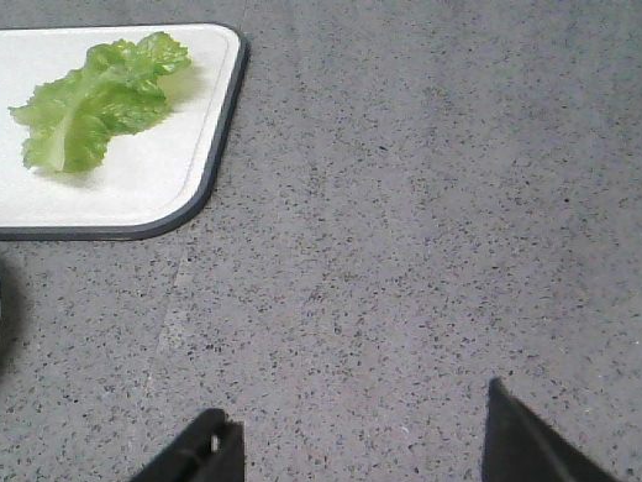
From the wrist camera view, is the lettuce at 73,114 on the gripper's left side? (yes/no)
yes

In the direction the gripper is pointing, how far off is the lettuce at 73,114?
335 mm

